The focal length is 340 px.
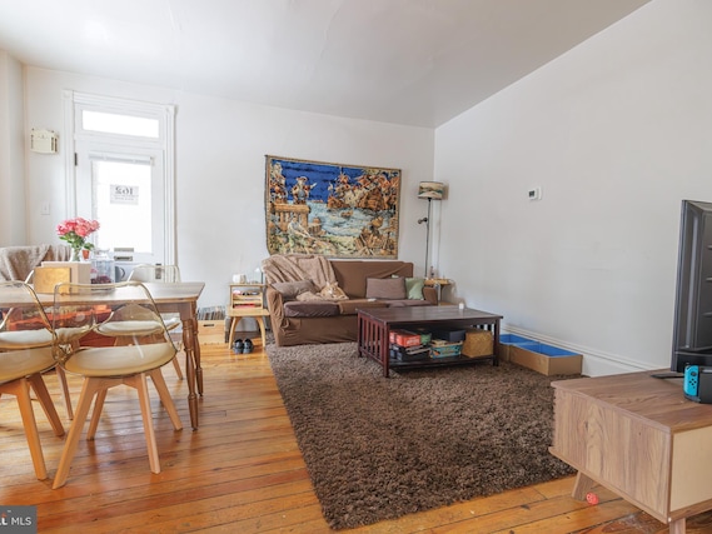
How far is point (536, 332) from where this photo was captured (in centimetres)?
316

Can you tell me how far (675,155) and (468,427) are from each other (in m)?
2.15

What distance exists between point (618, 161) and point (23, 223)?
5.20 metres

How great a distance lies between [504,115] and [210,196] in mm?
3309

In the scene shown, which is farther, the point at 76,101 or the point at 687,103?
the point at 76,101

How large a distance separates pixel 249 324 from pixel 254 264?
71 centimetres

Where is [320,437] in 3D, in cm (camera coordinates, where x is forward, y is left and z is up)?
(167, 17, -84)

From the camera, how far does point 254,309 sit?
3296mm

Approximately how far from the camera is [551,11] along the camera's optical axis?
2344 millimetres

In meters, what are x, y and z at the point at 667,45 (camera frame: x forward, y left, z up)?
(2.21, -2.00, 1.42)

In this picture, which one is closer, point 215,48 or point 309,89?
point 215,48

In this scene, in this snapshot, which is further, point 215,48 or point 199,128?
point 199,128

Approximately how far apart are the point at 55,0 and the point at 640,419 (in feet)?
12.8

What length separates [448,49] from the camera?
9.18 feet

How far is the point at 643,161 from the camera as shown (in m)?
2.34

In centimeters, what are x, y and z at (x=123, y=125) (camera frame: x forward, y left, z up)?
(352, 245, 149)

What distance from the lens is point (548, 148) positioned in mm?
3040

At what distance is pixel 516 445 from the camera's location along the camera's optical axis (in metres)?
1.65

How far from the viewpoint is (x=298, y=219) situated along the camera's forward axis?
13.6 feet

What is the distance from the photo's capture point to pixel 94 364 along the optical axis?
1.39m

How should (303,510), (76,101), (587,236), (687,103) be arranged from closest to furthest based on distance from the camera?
1. (303,510)
2. (687,103)
3. (587,236)
4. (76,101)

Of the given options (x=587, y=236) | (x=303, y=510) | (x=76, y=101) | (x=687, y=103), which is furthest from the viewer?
(x=76, y=101)

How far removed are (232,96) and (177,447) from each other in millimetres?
3567
